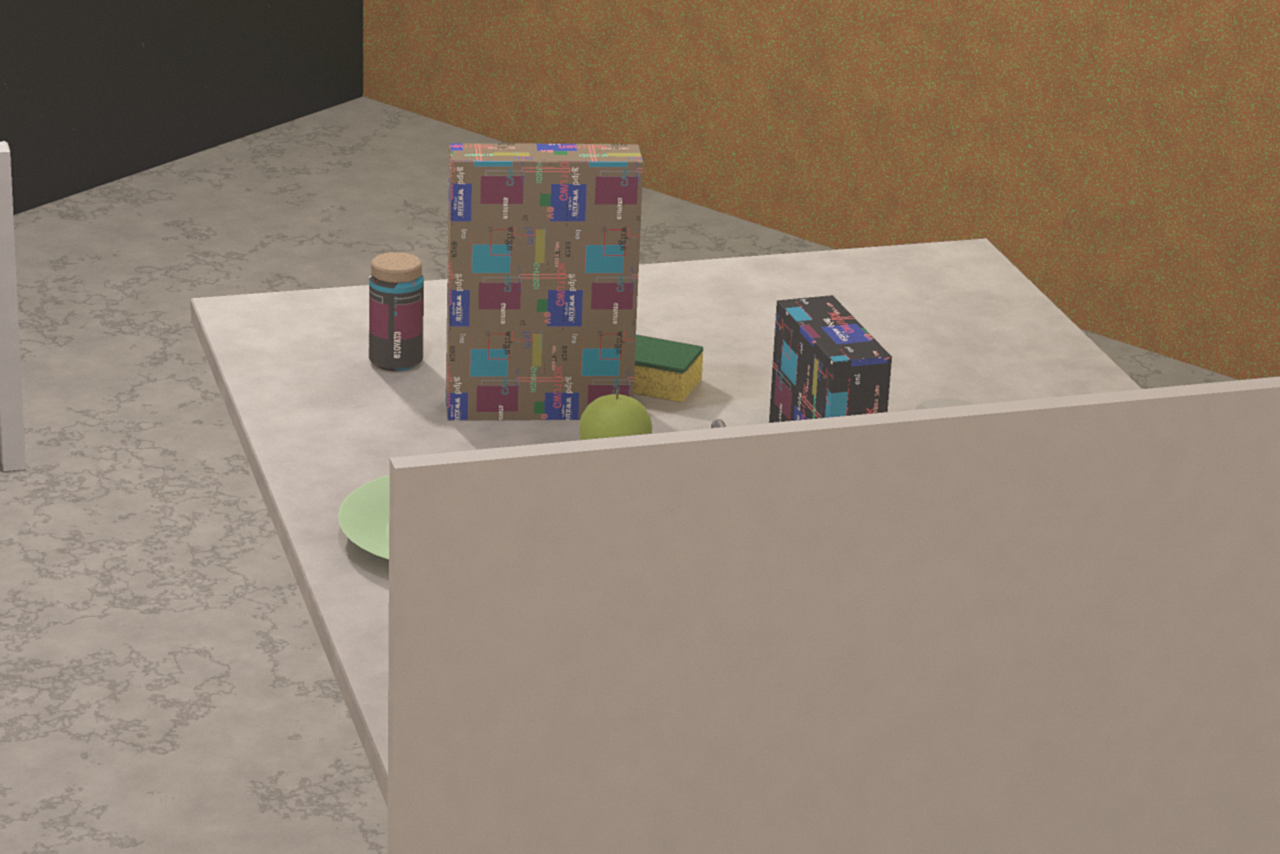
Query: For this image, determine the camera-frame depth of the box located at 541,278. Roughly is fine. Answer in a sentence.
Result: The depth is 11 ft.
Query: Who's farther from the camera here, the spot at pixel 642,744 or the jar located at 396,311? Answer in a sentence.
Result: The jar located at 396,311 is the more distant one.
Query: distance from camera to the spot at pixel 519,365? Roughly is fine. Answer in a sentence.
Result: The camera is 11 ft from the spot at pixel 519,365.
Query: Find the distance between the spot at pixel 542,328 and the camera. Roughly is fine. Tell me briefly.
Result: About 11 ft from the camera.
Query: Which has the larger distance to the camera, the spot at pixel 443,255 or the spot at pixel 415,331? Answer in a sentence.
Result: The spot at pixel 443,255, it's more distant.
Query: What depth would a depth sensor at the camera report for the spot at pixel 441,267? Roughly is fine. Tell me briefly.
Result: About 19 ft from the camera.
